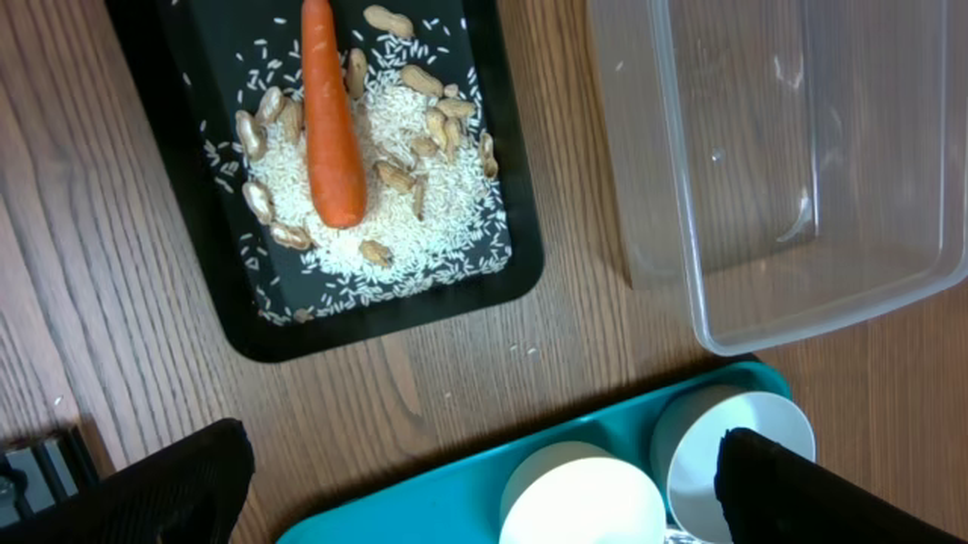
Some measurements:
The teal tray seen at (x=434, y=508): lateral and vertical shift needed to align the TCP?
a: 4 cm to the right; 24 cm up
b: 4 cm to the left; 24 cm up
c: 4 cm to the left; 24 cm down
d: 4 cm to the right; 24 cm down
c
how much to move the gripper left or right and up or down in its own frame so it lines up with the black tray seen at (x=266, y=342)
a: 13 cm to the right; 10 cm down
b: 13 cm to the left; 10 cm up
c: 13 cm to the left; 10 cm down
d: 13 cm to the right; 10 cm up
c
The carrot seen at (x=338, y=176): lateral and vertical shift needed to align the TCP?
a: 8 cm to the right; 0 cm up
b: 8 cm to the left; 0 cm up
b
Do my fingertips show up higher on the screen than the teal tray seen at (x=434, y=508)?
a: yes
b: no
a
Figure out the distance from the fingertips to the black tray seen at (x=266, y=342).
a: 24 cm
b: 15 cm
a
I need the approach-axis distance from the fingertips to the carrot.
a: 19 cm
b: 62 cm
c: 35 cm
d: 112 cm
a
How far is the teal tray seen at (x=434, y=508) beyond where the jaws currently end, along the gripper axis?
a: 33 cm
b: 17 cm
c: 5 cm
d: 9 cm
b
